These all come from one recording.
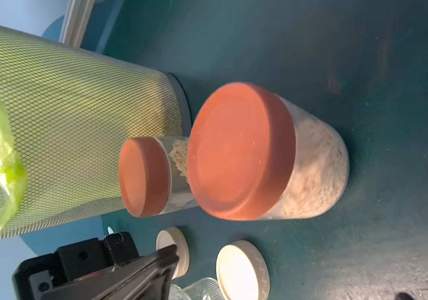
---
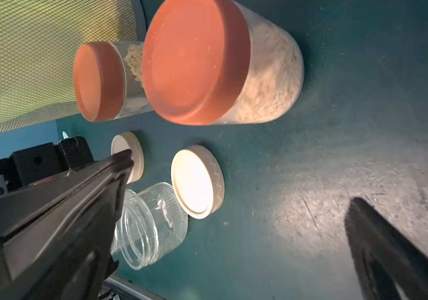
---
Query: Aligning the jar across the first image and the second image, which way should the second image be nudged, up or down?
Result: Down
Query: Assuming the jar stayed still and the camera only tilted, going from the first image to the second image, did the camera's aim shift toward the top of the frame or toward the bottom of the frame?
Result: Toward the bottom of the frame
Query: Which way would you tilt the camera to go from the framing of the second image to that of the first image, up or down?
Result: Up
